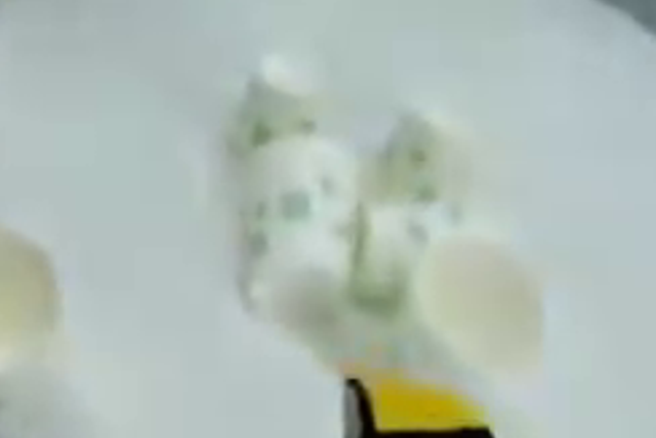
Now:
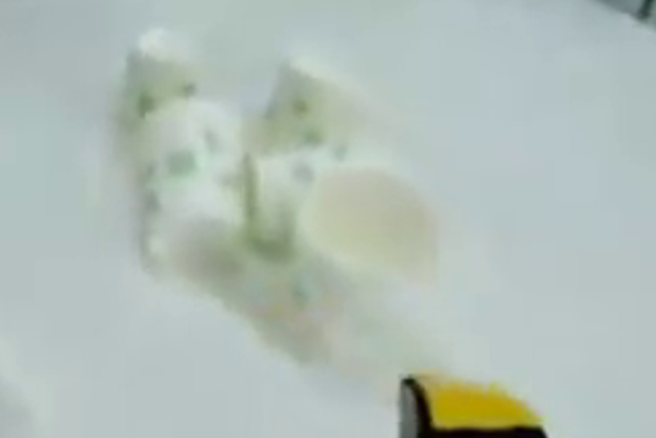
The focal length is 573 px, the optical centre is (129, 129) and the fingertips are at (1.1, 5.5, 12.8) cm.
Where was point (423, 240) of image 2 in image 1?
[531, 324]
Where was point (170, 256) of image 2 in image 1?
[272, 302]
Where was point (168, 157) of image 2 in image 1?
[281, 197]
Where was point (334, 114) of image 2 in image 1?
[450, 169]
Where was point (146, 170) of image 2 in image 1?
[256, 207]
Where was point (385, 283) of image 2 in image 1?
[492, 364]
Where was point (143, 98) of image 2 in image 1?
[259, 128]
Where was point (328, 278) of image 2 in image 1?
[433, 349]
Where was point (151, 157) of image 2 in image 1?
[263, 193]
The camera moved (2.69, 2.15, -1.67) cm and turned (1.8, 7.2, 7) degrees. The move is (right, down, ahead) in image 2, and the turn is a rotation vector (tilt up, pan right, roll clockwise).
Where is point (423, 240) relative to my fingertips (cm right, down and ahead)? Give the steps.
In image 1: (531, 324)
Lens distortion: too large to triangulate
Estimated depth ≈ 23.4 cm
Right of the camera ≈ 13.4 cm
Down from the camera ≈ 5.1 cm
Offset = (right, down, depth) - fingertips = (13.4, 5.1, 23.4) - (1.1, 5.5, 12.8) = (12.3, -0.4, 10.6) cm
Is that point where the fingertips would close? no
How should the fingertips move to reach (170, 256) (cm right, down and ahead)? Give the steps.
In image 1: (272, 302)
Lens distortion: too large to triangulate
Estimated depth ≈ 31.1 cm
Right of the camera = (x - centre x) · depth / focal length = (170 - 129) · 31.1 / 573 = 2.2 cm
Down from the camera = (y - centre y) · depth / focal length = (256 - 129) · 31.1 / 573 = 6.9 cm
Offset = (right, down, depth) - fingertips = (2.2, 6.9, 31.1) - (1.1, 5.5, 12.8) = (1.1, 1.4, 18.3) cm
Is that point where the fingertips would close? no
